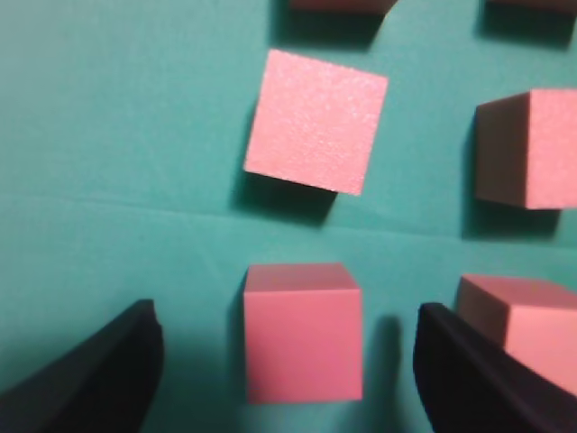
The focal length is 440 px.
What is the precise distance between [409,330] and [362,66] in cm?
8.7

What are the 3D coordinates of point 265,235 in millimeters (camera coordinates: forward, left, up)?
(142, 8, -11)

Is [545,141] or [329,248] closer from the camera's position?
[545,141]

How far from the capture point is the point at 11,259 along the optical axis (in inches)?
5.50

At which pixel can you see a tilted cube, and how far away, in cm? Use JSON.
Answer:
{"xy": [316, 122], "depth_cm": 11.1}

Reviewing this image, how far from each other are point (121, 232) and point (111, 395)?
62 mm

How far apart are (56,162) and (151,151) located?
29mm

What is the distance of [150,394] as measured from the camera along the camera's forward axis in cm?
11.0

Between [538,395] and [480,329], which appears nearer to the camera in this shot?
[538,395]

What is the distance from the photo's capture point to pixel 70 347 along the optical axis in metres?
0.143

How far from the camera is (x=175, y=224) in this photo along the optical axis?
0.462 feet

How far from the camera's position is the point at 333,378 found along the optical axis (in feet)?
0.380

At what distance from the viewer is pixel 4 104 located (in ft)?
0.446

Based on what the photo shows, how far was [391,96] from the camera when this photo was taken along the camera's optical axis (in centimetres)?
13.9

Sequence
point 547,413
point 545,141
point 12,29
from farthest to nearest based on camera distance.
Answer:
point 12,29 > point 545,141 > point 547,413

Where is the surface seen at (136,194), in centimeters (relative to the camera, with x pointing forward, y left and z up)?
(13.9, 4.8, 0.2)

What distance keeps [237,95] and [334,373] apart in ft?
0.280

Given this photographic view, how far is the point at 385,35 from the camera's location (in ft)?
0.452
